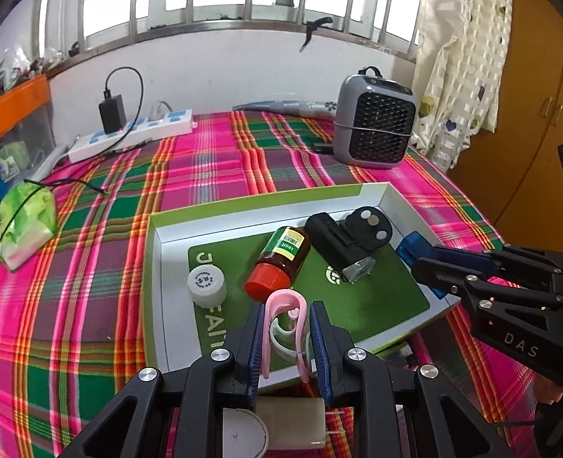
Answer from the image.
Question: I want to know how far the white power strip near [130, 135] is from the camera. [cm] Return JSON.
Answer: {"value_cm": 33.6}

Question: Could you tell me how far apart the black round fob near [369, 225] and the white round disc near [243, 438] really are (cm)? Return JSON.
Answer: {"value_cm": 19.5}

Question: For this image, determine the depth of the surface at [285, 82]. [cm] Return JSON.
Answer: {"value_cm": 56.2}

Question: Is it the case that the white round disc near [243, 438] is closer to the camera than the shallow box near [157, 262]? Return JSON.
Answer: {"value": true}

